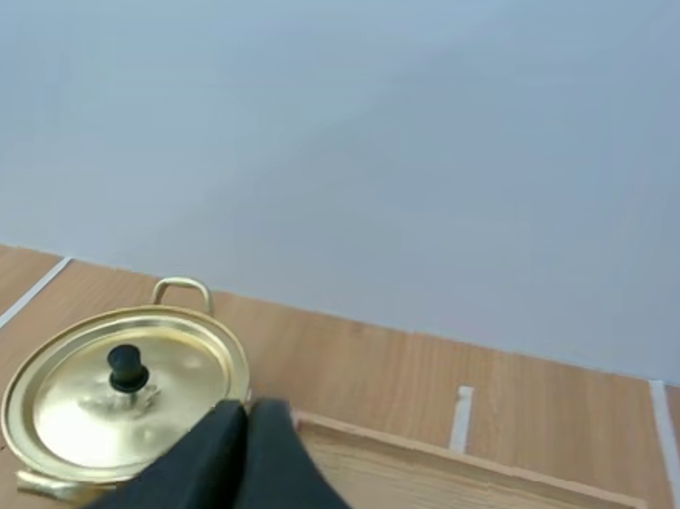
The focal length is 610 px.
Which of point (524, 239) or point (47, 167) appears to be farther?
point (47, 167)

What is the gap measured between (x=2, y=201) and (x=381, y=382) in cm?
45.4

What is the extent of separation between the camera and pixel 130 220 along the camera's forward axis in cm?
60.7

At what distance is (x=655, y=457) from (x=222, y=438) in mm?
482

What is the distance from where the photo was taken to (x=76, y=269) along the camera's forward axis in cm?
65.3

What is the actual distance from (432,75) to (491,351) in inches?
10.47

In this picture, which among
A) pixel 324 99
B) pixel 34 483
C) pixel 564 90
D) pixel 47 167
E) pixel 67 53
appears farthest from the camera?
pixel 47 167

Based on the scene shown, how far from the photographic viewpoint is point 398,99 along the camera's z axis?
0.460 metres

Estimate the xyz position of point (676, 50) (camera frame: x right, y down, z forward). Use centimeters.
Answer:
(21.6, -13.2, 39.4)

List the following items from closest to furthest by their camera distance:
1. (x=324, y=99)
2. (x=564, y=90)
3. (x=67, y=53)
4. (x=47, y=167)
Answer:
(x=564, y=90) → (x=324, y=99) → (x=67, y=53) → (x=47, y=167)

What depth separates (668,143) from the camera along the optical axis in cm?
42.6

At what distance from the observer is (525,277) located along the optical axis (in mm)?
520

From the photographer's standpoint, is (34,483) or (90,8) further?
(90,8)

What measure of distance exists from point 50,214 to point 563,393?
54.0 centimetres

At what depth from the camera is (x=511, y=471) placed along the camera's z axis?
433mm

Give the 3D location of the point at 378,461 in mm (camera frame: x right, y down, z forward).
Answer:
(29, 156, 452)

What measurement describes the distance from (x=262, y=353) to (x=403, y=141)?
0.231 meters

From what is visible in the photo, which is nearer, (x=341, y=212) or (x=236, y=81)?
(x=236, y=81)

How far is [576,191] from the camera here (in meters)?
0.464

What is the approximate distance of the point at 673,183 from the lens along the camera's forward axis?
442mm

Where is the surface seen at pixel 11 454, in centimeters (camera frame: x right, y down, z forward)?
(-25.4, 15.5, 45.2)

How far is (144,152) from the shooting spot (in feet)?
1.813

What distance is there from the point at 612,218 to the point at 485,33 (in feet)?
0.570
